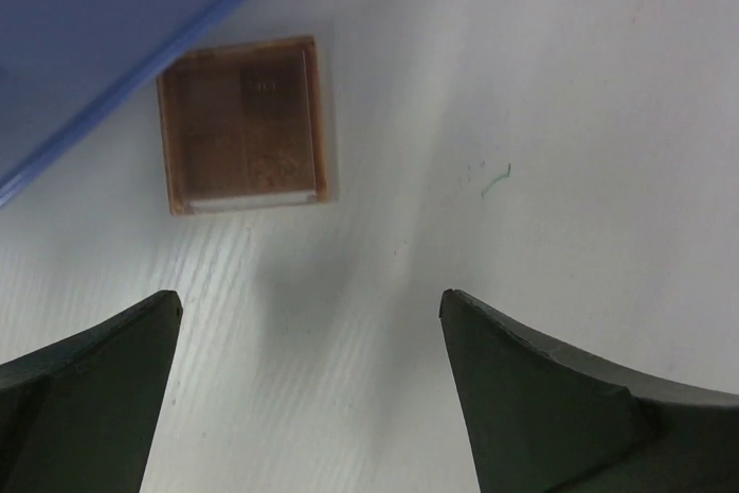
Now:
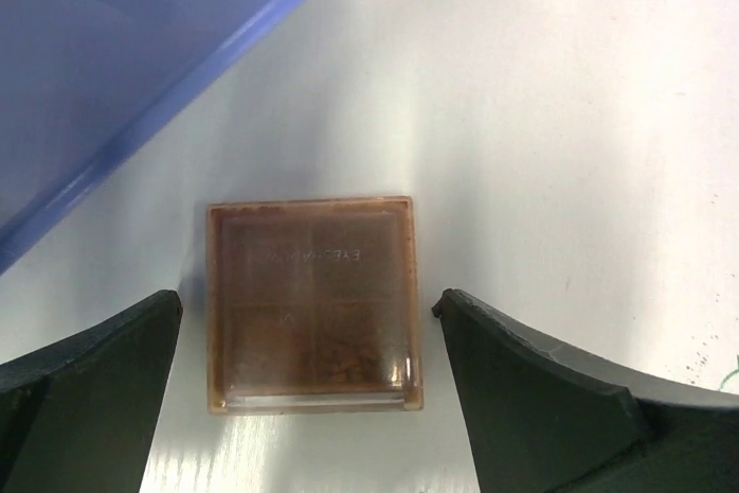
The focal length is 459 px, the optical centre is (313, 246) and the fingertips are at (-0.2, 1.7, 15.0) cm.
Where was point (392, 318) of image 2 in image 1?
[302, 136]
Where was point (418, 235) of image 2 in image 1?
[321, 68]
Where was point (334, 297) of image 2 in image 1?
[258, 122]
